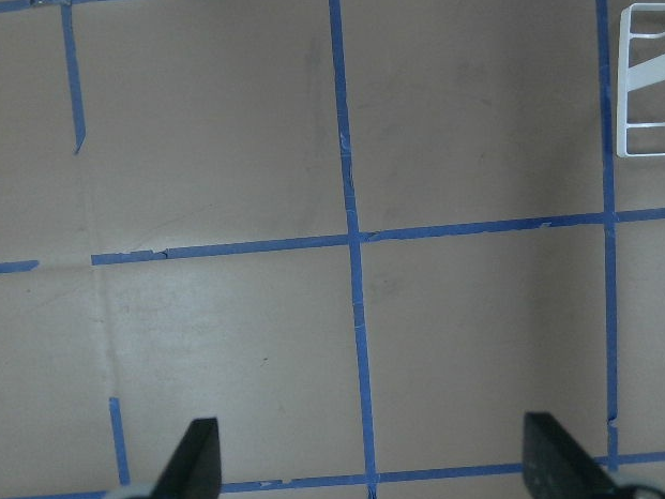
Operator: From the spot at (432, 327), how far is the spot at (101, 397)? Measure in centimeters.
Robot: Looks like 32.9 centimeters.
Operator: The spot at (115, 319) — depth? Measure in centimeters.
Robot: Depth: 47.8 centimeters.
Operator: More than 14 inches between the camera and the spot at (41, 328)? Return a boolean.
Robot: true
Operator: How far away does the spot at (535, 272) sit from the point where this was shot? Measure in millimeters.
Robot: It's 467 millimeters away.
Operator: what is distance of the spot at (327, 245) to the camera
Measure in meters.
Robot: About 0.467 meters.
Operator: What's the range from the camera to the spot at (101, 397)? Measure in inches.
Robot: 19.2 inches, roughly.
